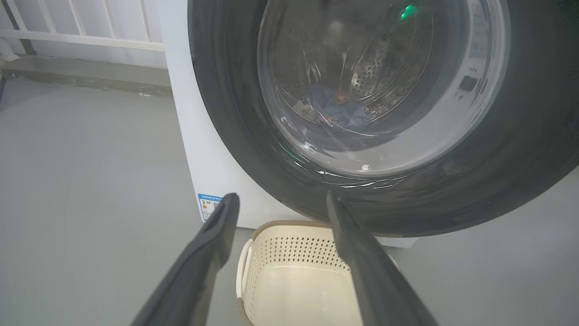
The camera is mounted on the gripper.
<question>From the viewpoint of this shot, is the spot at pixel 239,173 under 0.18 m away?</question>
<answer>No.</answer>
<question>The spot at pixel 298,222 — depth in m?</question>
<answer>Approx. 0.452 m.</answer>
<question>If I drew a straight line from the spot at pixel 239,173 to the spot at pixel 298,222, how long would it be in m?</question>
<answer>Approx. 0.156 m.</answer>
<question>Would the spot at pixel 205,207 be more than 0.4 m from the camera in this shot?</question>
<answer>Yes.</answer>
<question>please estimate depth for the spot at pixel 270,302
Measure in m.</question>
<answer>Approx. 0.465 m.</answer>
